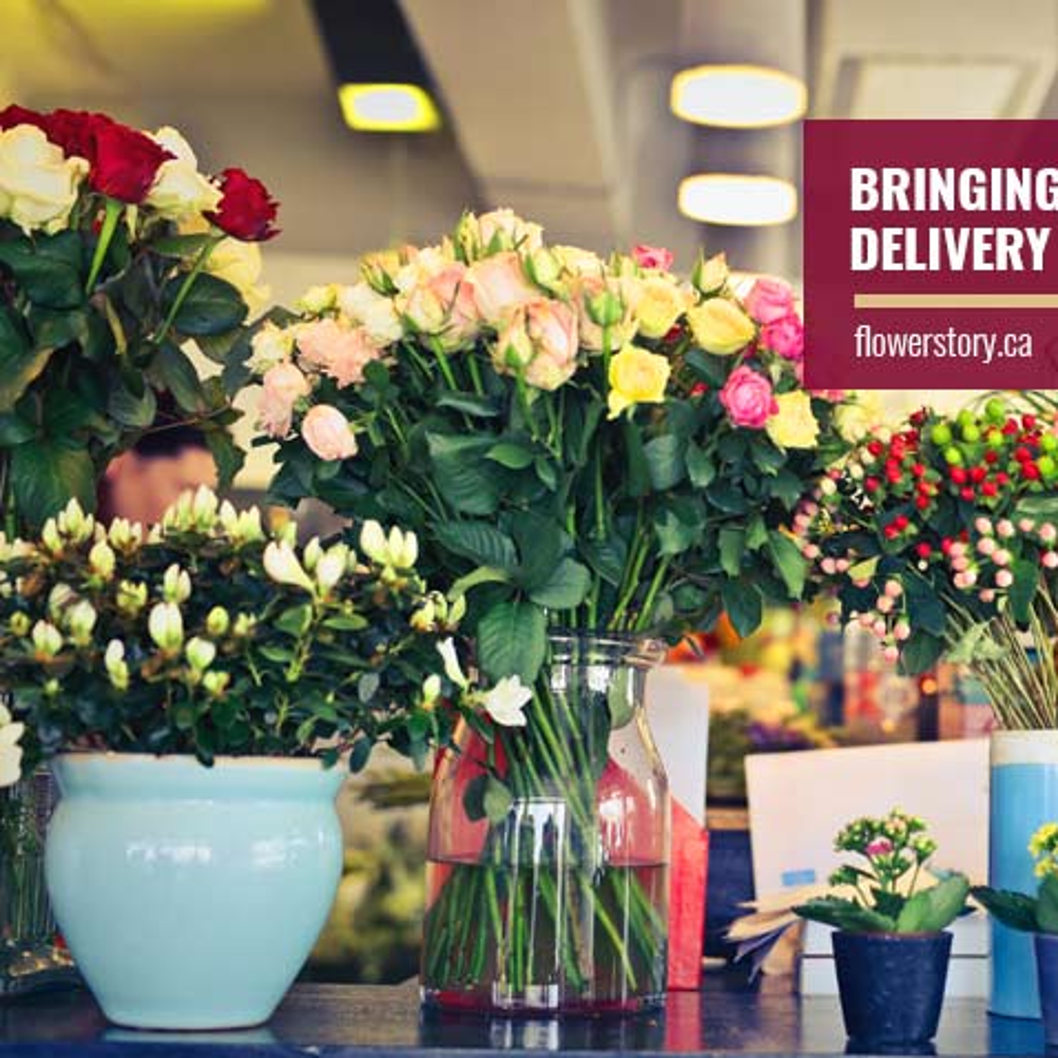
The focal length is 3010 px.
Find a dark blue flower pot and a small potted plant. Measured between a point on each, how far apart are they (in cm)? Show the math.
Dark blue flower pot: pixel (890, 986), depth ≈ 195.4 cm
Small potted plant: pixel (890, 930), depth ≈ 196.6 cm
Gap across the image ≈ 3.5 cm
Depth gap = 196.6 − 195.4 = 1.2 cm
Straight-line distance = √(gap across the image² + depth gap²) = √(3.5² + 1.2²) = 3.7 cm
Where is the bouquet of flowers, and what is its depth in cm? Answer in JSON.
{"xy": [554, 543], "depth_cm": 203.2}
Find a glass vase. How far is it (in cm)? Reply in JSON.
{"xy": [554, 848], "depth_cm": 205.7}
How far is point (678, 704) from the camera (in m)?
2.301
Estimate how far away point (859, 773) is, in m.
2.355
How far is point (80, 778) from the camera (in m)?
1.936
